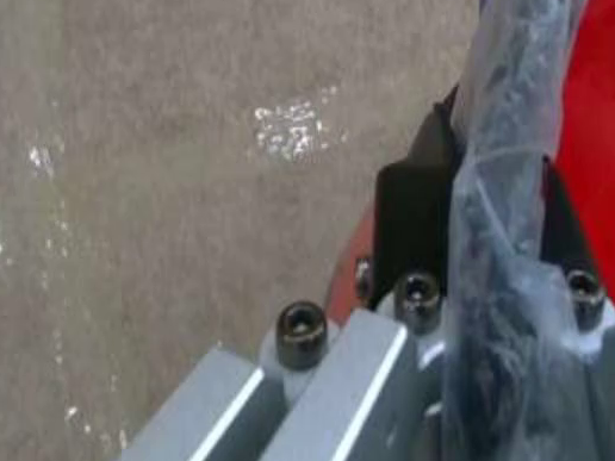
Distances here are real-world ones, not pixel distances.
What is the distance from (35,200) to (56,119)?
0.052 m

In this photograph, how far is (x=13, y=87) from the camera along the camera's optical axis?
0.473 m

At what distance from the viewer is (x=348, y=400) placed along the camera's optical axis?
7.6 cm

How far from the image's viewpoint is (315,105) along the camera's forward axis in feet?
1.645

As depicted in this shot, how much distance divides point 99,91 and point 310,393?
44.5cm

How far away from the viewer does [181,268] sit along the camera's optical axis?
44.5cm

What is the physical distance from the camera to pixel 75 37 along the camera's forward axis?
0.494m

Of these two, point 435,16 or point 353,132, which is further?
point 435,16

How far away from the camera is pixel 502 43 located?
0.307ft

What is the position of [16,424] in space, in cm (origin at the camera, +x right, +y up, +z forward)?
(-17.7, -8.8, 40.3)

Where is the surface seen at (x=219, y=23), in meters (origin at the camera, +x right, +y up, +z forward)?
(-0.075, 0.137, 0.516)

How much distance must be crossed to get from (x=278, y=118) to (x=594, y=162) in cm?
37.3

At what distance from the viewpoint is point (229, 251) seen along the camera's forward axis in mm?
452

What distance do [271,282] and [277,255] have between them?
0.017 metres

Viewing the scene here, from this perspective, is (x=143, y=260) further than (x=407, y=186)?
Yes

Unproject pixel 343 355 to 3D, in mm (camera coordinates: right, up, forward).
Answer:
(5, -13, 83)

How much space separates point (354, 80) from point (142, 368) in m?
0.244

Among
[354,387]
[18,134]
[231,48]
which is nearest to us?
[354,387]

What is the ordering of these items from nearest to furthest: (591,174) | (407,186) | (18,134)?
(407,186) < (591,174) < (18,134)

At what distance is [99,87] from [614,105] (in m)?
0.427

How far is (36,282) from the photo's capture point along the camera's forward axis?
431mm

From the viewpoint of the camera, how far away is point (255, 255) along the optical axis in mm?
454
